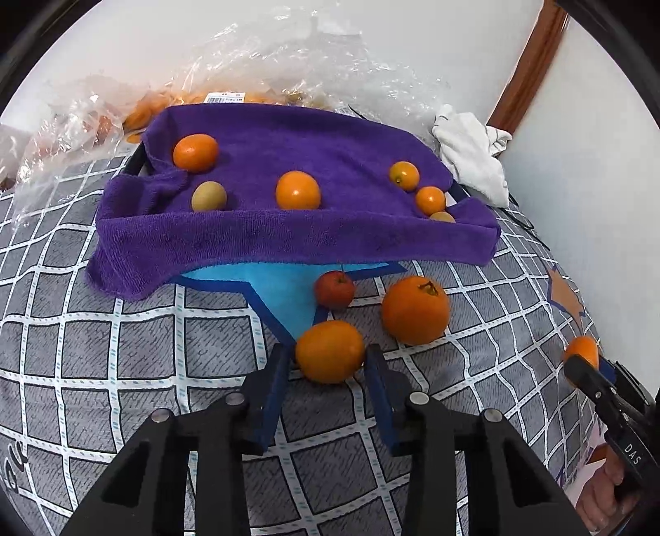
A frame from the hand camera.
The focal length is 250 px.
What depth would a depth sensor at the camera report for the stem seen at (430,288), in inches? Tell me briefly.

About 5.4 inches.

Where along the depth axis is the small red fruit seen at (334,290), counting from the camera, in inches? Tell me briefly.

The depth is 5.5 inches.

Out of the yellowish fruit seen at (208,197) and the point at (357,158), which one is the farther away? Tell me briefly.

The point at (357,158) is the farther one.

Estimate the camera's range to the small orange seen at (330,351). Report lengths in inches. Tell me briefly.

Close to 4.3 inches.

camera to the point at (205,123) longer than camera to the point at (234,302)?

yes

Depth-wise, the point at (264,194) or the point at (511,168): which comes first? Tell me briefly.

The closer one is the point at (264,194).

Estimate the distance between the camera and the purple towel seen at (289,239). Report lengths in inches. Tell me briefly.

About 5.7 inches from the camera.

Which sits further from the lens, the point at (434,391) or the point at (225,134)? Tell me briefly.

The point at (225,134) is further.

